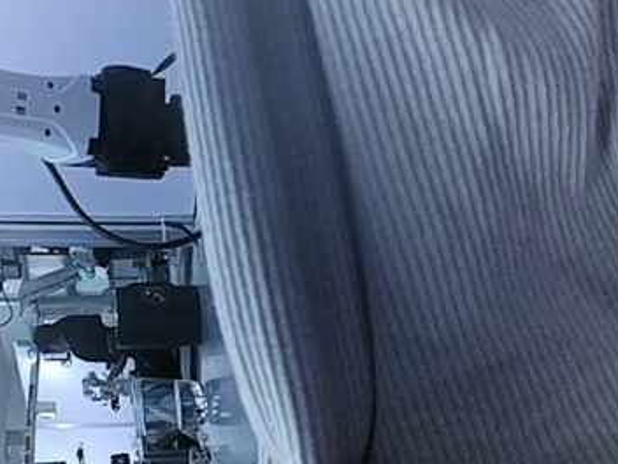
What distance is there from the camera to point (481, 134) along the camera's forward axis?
86 millimetres

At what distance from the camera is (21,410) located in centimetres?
350.0

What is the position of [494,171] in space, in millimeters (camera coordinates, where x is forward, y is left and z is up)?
(87, -28, 9)

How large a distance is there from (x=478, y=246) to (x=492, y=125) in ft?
0.06

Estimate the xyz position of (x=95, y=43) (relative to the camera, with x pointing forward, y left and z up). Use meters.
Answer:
(0.642, 0.250, 0.217)

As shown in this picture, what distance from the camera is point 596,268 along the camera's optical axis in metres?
0.09

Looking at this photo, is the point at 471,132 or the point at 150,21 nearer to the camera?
the point at 471,132

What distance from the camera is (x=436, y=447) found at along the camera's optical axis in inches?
3.43

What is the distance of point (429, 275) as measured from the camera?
88 mm

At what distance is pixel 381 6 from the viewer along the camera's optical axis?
8.3 cm

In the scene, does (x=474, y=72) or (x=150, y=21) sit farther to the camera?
(x=150, y=21)

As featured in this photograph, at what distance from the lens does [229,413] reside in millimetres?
620

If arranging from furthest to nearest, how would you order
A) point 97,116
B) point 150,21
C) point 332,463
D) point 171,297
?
point 171,297
point 150,21
point 97,116
point 332,463

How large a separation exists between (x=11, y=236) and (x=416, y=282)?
0.82 m

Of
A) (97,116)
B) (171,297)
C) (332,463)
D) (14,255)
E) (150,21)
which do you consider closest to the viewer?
(332,463)

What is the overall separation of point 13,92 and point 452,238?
0.39 metres

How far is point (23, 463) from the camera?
3.37 m

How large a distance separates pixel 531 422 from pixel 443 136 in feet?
0.16

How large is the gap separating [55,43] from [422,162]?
659mm

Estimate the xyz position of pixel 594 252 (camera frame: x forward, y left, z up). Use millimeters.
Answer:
(93, -48, -4)

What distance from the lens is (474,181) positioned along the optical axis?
3.42 inches

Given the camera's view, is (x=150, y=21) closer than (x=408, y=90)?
No

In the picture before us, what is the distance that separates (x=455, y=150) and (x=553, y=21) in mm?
30
